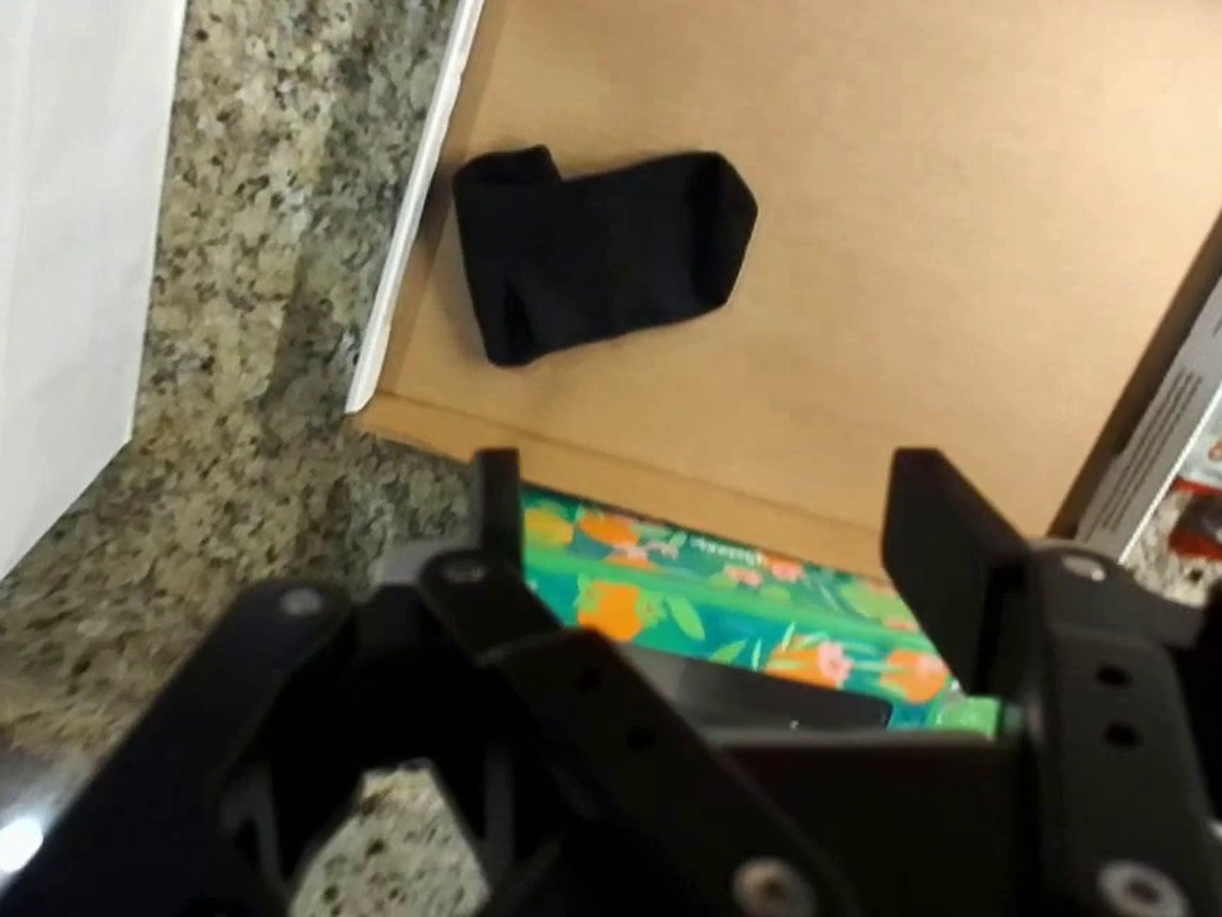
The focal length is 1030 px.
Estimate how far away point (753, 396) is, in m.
0.536
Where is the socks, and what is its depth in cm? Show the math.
Pixel: (610, 254)
Edge pixels: (464, 269), (755, 202)
Size in the image = √((755 − 464)² + (269 − 202)²) = 299 px
Actual size ≈ 14.2 cm
Distance = focal length × actual size ÷ size in the image = 1030 × 14.2 ÷ 299 = 48.9 cm
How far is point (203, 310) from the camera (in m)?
0.516
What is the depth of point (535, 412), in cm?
53.5
